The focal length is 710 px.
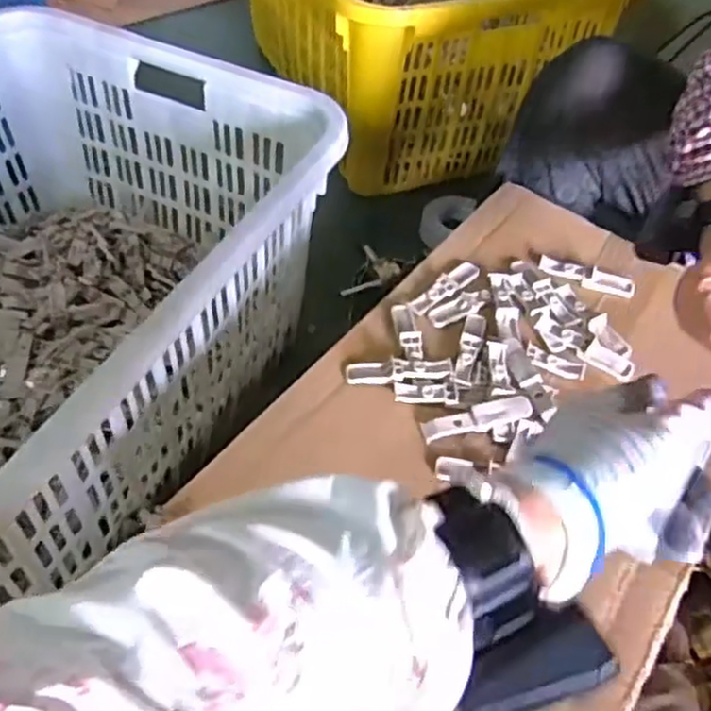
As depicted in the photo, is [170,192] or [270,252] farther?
[170,192]

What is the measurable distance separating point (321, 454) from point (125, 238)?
0.69 m

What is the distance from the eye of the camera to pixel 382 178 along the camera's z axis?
4.559 feet

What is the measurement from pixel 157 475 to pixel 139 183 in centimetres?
52.5

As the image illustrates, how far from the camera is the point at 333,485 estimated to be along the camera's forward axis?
1.124ft

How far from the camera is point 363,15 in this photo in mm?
1121

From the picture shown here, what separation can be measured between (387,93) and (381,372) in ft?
2.33

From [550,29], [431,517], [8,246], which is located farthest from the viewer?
[550,29]

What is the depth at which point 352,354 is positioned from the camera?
702 millimetres

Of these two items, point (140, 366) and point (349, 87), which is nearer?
point (140, 366)

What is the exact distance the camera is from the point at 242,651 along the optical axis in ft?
0.90

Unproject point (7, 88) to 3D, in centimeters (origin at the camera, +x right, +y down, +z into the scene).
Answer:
(-52.0, -39.9, 101.6)

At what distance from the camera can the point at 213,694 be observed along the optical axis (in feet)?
0.88

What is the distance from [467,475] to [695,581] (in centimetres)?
65.0

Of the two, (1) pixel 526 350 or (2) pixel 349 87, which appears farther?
(2) pixel 349 87

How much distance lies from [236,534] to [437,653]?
9.8cm

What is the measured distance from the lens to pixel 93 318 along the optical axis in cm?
102.0

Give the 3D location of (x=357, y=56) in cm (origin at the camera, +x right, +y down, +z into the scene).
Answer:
(0.3, -51.0, 118.0)

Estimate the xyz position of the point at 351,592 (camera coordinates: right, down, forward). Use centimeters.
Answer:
(-0.2, 9.7, 30.0)

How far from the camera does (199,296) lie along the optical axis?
709 mm

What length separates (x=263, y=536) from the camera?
31.0cm

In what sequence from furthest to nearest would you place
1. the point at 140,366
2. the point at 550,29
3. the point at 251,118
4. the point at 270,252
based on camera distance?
the point at 550,29, the point at 251,118, the point at 270,252, the point at 140,366

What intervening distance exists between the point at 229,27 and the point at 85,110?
2.577 ft
